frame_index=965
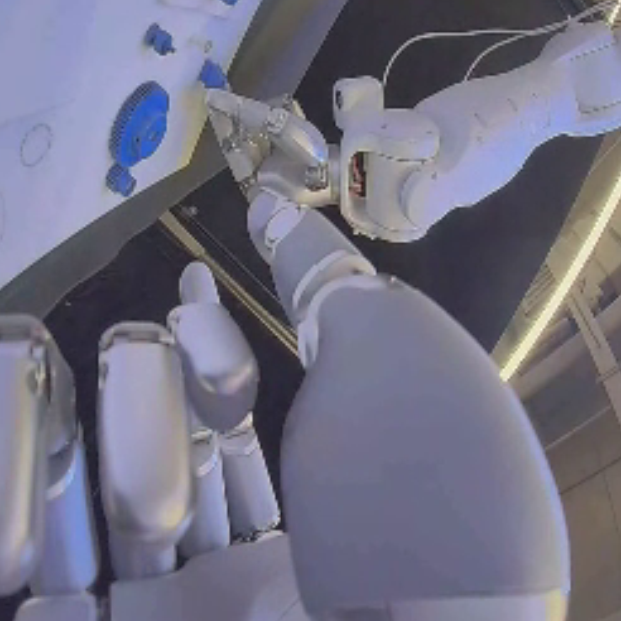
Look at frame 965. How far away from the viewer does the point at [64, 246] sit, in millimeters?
242
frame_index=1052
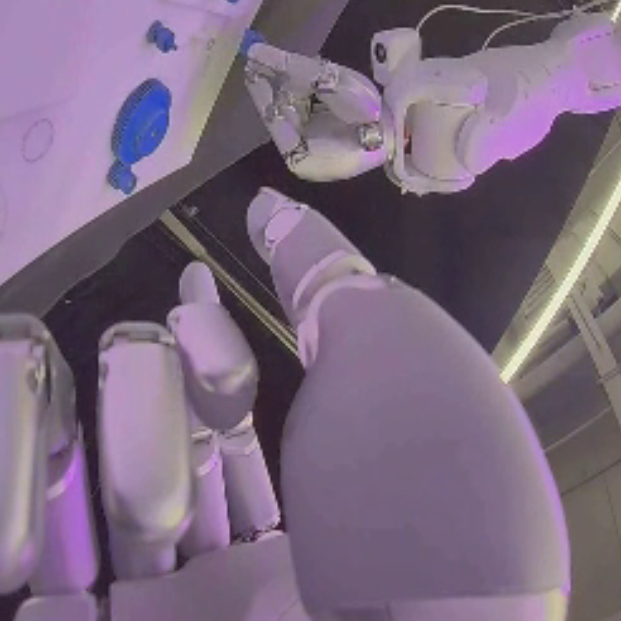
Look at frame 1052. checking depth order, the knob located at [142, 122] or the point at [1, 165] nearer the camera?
point at [1, 165]
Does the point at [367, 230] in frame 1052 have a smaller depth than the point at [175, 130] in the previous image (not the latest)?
no
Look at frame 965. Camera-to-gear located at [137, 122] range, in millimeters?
225
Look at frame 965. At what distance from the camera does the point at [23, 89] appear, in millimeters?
113
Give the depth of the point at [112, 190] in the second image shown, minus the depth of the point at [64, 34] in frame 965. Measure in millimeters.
153
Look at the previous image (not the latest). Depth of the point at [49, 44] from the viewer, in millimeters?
113
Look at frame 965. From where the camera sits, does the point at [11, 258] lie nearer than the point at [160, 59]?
yes
